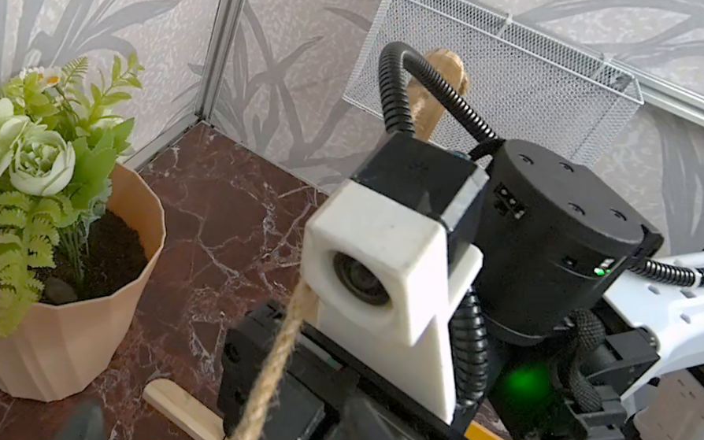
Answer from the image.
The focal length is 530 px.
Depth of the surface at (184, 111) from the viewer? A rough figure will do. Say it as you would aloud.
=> Ninety-eight centimetres.
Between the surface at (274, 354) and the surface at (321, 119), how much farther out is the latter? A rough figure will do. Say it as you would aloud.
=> Eighty-two centimetres.
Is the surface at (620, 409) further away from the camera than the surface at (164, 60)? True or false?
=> False.
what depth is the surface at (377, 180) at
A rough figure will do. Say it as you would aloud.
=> Fifteen centimetres.
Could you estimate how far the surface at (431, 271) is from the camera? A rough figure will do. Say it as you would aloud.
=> Fifteen centimetres.
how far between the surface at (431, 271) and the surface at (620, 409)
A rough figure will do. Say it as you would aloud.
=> Twenty centimetres.
